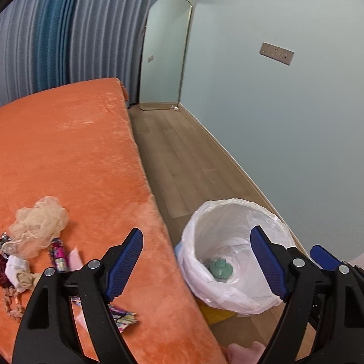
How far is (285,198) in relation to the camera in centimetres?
90.9

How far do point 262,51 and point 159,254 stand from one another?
3.972 ft

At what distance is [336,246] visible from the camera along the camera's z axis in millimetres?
594

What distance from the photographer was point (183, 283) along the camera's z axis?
0.28 m

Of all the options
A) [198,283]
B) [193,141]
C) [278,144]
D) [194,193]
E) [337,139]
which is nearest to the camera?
[198,283]

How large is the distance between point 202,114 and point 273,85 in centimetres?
85.8

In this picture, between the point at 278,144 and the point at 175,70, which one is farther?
the point at 175,70

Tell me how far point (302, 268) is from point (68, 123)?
0.81 m

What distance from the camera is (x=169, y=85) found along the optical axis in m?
1.85

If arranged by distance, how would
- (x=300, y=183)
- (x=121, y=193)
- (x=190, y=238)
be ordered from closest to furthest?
(x=190, y=238)
(x=121, y=193)
(x=300, y=183)

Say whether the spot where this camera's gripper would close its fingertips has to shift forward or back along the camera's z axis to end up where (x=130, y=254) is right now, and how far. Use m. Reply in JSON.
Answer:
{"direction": "back", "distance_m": 0.033}

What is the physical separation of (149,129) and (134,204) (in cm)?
131.7

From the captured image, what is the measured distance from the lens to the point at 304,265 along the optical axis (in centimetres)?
6.3

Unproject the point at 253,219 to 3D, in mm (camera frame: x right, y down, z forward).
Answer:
(181, 96, 404)

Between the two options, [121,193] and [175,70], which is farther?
[175,70]

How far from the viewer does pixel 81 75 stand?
1333 millimetres

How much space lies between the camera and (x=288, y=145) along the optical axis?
0.82 meters

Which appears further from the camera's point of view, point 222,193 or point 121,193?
point 222,193

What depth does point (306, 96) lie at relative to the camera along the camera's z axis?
2.082 feet

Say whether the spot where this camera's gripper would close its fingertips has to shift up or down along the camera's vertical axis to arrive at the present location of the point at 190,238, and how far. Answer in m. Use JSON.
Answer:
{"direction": "down", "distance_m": 0.066}

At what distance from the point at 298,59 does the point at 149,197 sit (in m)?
0.99

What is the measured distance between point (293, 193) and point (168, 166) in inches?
33.58

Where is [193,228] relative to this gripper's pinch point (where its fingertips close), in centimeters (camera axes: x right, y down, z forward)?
(1.0, 5.0, 17.9)

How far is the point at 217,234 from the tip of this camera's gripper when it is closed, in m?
0.36

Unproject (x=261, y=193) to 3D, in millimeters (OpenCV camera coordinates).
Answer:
(543, 80, 1086)

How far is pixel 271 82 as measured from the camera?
31.79 inches

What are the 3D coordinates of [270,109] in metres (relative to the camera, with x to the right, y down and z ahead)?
(0.530, -0.441, 0.876)
